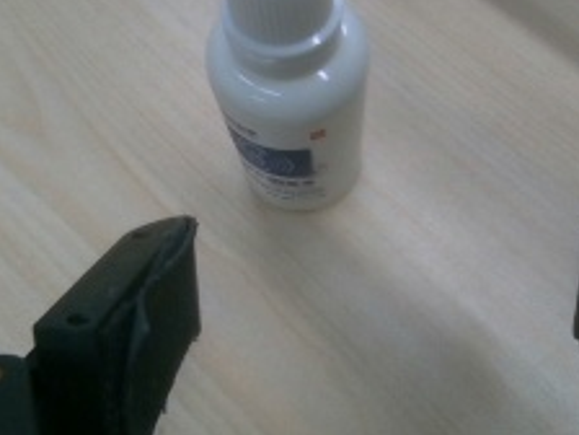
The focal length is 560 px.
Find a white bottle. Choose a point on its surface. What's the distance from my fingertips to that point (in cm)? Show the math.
Where the fingertips would meet: at (379, 244), depth ≈ 11.2 cm
White bottle: at (288, 53), depth ≈ 8.9 cm
Forward = object depth - fingertip depth = 8.9 - 11.2 = -2.3 cm
Right of the fingertips ≈ -1.6 cm
Down from the fingertips ≈ -3.2 cm
Distance = √(forward² + right² + down²) = √((-2.3)² + (-1.6)² + (-3.2)²) = 4.3 cm
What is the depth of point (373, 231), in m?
0.142
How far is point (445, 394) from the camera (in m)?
0.130
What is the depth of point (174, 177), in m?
0.147
